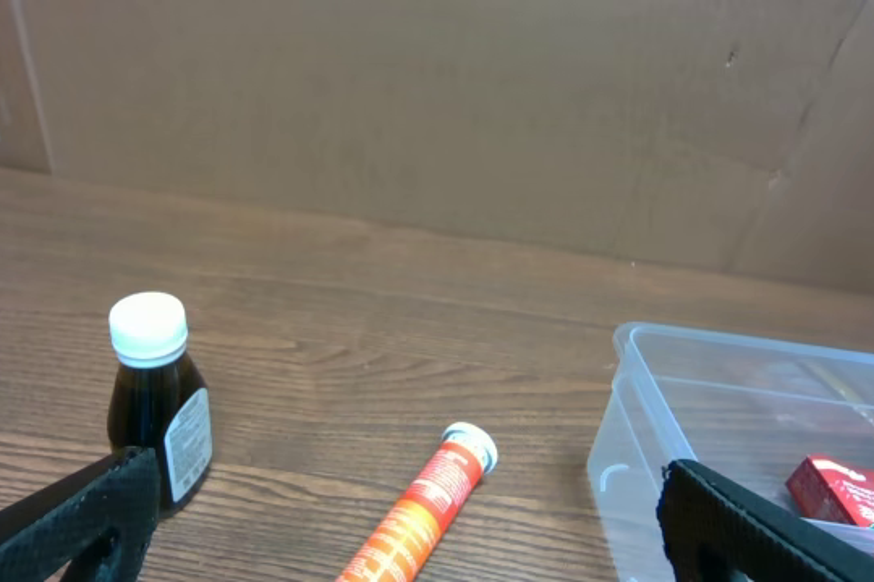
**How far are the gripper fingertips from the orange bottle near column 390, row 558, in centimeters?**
15.3

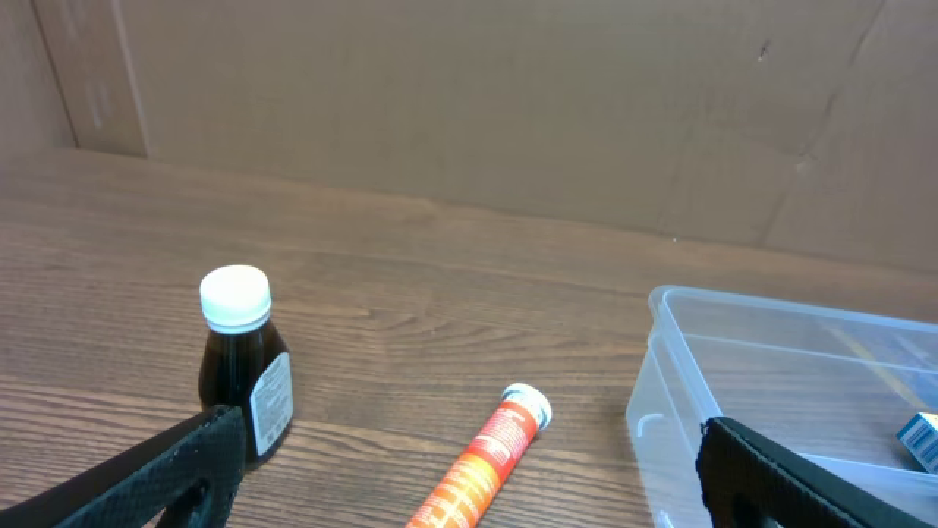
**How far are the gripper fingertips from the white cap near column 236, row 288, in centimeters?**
16.2

